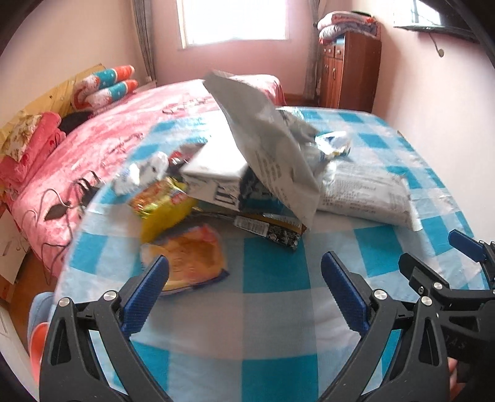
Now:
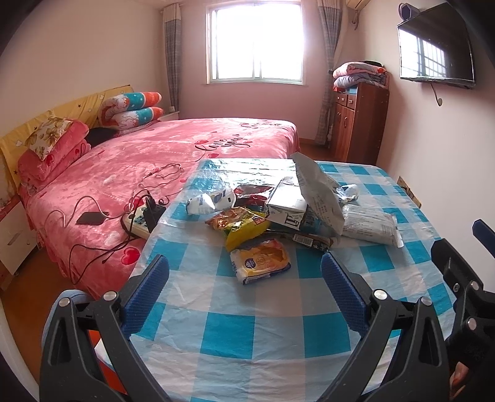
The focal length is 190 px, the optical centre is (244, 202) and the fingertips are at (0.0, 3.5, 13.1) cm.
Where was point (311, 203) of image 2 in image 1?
[252, 162]
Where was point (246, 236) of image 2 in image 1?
[161, 224]
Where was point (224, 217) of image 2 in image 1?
[145, 195]
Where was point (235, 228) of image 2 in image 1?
[147, 212]
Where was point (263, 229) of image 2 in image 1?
[185, 211]
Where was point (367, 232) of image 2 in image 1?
[367, 206]
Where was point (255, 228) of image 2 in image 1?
[172, 210]
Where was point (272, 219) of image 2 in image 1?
[194, 195]
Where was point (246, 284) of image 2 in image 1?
[160, 300]
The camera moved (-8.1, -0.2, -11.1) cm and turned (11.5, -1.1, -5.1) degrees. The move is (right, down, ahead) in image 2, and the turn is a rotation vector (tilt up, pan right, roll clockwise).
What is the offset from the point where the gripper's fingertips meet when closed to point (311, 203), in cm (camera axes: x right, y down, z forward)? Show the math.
In image 1: (252, 162)
Lens distortion: small
With the camera's turn undone = (252, 162) rotated by (-11.5, 1.1, 5.1) degrees = (257, 202)
Parallax in x = 257 − 311 = -54 px
Pixels from centre = 257 − 244 = 13 px
Depth = (focal length × move right − pixels from centre × move ahead) / parallax = (190 × (-8.1) − 13 × (-11.1)) / (-54) = (-1539 − (-144.3)) / (-54) = -1394.7 / (-54) = 25.8 cm
Right of the camera ≈ 9.4 cm
Down from the camera ≈ 0.2 cm
Offset = (right, down, depth) − fingertips = (9.4, 0.2, 25.8) − (0.0, 3.5, 13.1) = (9.4, -3.3, 12.7) cm
If I closed now, would that point be between the fingertips? no
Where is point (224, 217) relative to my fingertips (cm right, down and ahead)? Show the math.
In image 1: (145, 195)
Lens distortion: too large to triangulate
Depth by eye ≈ 31.7 cm
Right of the camera = (x − centre x) × depth / focal length = (224 − 244) × 31.7 / 190 = -3.3 cm
Down from the camera = (y − centre y) × depth / focal length = (217 − 202) × 31.7 / 190 = 2.5 cm
Offset = (right, down, depth) − fingertips = (-3.3, 2.5, 31.7) − (0.0, 3.5, 13.1) = (-3.3, -1.0, 18.6) cm
If I closed now, would that point be between the fingertips? no
